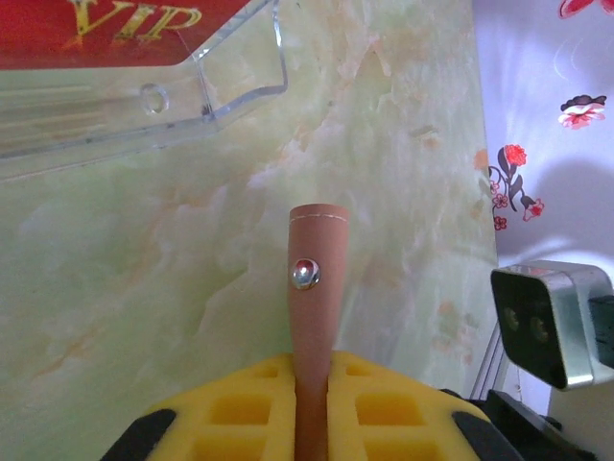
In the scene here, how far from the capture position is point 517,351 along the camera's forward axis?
15.0 cm

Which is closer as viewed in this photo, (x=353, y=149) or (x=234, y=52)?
(x=234, y=52)

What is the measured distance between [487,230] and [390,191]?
271mm

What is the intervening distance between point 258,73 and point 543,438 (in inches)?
6.67

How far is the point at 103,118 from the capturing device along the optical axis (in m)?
0.089

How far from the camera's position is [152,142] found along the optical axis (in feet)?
0.326

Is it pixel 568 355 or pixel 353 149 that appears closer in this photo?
pixel 568 355

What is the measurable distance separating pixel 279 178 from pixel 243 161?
1.9 centimetres

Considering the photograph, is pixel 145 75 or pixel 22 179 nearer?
pixel 22 179

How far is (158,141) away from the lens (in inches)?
3.97

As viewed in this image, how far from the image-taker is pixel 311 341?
0.075m

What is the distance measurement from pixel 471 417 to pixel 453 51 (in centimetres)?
36.1

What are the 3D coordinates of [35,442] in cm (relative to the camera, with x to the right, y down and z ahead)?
(-5.5, 4.3, 7.6)

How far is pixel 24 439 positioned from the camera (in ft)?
0.245

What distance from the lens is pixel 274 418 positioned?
0.062 m

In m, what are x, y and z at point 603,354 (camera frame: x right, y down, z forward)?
(0.096, 0.040, 0.121)

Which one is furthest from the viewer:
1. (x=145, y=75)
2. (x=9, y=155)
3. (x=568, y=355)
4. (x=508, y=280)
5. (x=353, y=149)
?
(x=353, y=149)

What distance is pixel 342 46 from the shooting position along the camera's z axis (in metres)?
0.181

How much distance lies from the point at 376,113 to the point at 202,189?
0.425ft

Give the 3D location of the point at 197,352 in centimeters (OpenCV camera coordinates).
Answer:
(-3.2, 3.5, 10.8)

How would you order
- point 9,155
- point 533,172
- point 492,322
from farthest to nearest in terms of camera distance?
point 533,172 → point 492,322 → point 9,155

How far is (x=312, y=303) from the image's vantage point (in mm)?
77

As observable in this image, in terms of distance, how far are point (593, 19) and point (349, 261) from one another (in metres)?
0.436
